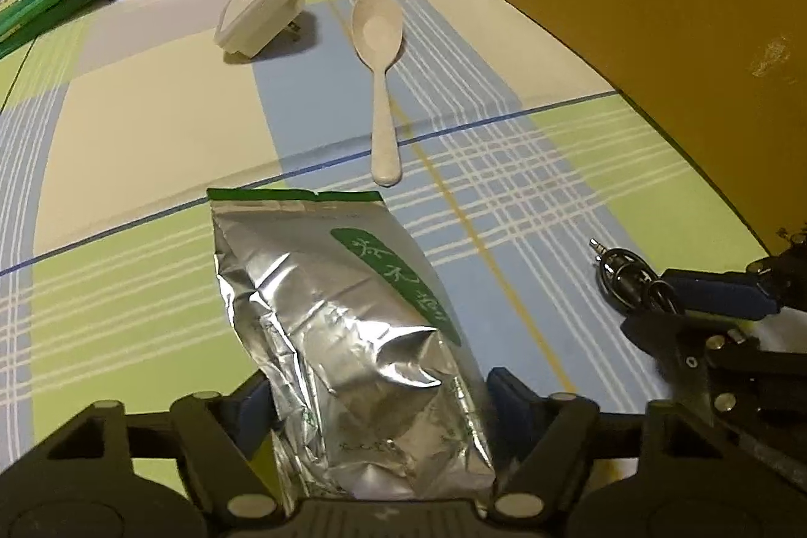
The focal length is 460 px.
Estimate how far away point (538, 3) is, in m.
0.30
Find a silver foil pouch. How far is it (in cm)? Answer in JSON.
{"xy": [346, 337], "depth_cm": 12.2}
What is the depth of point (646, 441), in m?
0.07
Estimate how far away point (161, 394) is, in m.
0.16
